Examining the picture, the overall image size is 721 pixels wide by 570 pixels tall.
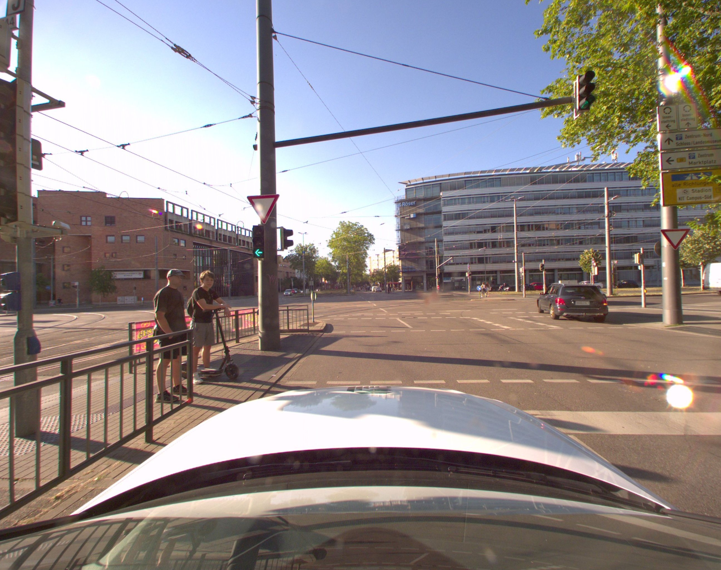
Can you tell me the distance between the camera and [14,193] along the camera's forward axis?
269cm

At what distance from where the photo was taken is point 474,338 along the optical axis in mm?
7848

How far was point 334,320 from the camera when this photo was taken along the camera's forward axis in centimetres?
1289

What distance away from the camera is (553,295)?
12249mm

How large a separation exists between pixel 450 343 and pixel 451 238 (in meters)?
55.6

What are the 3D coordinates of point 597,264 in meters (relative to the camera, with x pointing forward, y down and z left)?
(37.00, -2.56, -31.85)

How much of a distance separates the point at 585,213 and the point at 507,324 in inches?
2495

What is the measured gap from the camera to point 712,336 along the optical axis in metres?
7.65

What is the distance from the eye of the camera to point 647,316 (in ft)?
38.1

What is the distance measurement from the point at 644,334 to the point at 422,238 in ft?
182

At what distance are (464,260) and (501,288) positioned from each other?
12.2 metres

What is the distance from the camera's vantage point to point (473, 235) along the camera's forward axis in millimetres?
58297

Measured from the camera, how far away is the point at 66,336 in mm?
10923

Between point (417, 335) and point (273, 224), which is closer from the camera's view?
point (273, 224)

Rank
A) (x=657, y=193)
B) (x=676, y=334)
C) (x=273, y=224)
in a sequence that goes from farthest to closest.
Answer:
(x=657, y=193), (x=676, y=334), (x=273, y=224)

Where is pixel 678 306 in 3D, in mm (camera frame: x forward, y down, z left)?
(15245, 1279, -17678)

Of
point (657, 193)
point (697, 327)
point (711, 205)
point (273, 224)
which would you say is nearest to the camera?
point (273, 224)

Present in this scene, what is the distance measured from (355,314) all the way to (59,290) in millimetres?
65940

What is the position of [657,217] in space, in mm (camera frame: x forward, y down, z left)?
(56347, -13555, -60920)

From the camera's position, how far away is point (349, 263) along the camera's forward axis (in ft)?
222

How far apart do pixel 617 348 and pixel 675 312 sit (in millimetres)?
10553

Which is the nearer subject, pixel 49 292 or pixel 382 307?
pixel 382 307

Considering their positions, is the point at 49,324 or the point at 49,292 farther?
the point at 49,292
